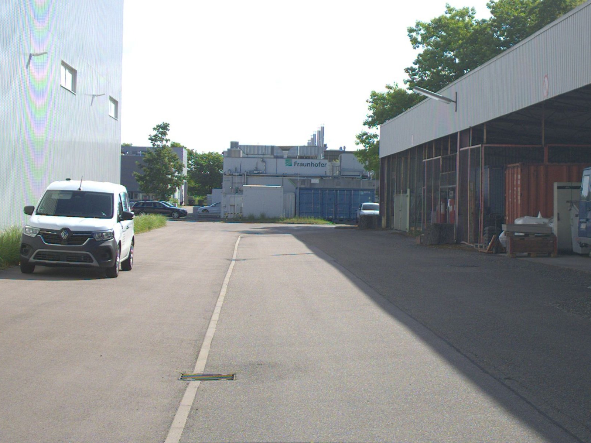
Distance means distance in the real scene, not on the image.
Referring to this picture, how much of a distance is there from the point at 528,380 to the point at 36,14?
31.7m

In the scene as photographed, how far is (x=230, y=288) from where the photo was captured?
2236 cm

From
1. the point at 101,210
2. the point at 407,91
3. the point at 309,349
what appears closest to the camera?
the point at 309,349

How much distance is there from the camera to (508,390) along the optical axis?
1025 cm

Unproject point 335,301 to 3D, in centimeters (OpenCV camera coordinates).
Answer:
(60, 121, 1921)

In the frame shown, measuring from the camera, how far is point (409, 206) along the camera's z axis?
2502 inches

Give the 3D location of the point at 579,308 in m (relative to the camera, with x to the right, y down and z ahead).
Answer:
(3.99, 1.22, 17.85)

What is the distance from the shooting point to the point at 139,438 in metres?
8.32

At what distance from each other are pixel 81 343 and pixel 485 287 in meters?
10.4

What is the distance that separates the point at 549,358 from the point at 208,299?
8444mm

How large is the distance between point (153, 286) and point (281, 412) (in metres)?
12.4

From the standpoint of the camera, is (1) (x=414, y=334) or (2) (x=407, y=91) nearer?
(1) (x=414, y=334)

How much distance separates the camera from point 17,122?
37098 mm

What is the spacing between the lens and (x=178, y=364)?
1233 cm

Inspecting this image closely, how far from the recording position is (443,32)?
7950cm

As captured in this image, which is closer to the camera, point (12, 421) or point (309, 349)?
point (12, 421)

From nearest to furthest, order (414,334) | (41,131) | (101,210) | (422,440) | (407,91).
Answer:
(422,440) < (414,334) < (101,210) < (41,131) < (407,91)

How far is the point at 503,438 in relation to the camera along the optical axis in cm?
822

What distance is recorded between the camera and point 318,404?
976cm

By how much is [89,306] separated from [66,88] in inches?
1161

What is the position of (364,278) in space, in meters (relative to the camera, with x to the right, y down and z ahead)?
(1.33, 1.10, 24.71)

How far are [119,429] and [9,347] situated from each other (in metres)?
4.46

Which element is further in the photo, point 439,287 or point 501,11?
point 501,11
